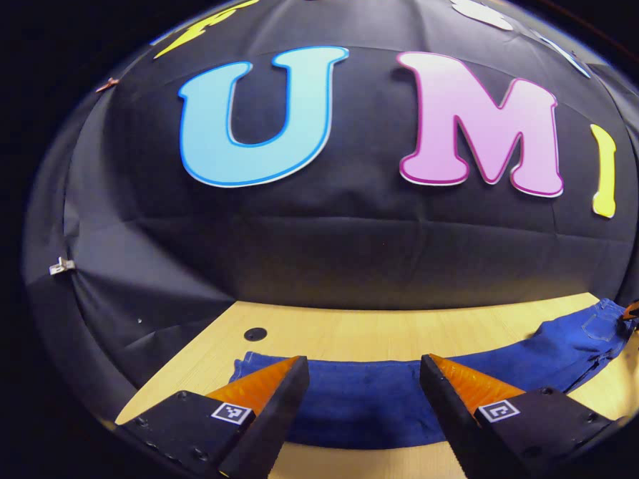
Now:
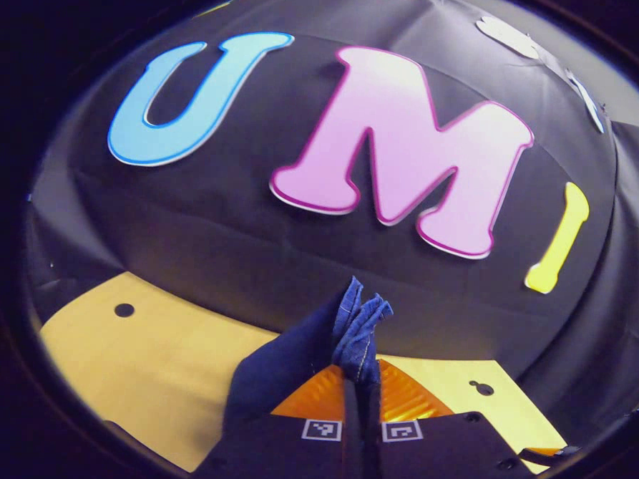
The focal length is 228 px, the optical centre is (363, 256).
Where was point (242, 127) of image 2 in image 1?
[352, 130]
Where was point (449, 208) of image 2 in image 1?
[527, 162]
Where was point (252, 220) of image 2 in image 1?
[389, 206]
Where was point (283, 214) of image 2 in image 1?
[414, 194]
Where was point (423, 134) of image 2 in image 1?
[491, 113]
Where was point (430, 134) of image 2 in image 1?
[495, 112]
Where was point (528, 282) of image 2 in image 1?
[596, 209]
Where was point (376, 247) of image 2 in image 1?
[488, 204]
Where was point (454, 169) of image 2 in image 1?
[520, 134]
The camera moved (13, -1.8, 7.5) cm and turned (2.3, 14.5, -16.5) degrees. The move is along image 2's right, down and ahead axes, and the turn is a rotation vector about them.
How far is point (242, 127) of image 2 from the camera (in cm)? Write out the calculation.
In image 1: (352, 130)
Lens distortion: too large to triangulate
Depth by eye ≈ 22.9 cm
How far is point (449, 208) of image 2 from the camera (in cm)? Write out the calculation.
In image 1: (527, 162)
Lens distortion: too large to triangulate
Depth by eye ≈ 31.3 cm
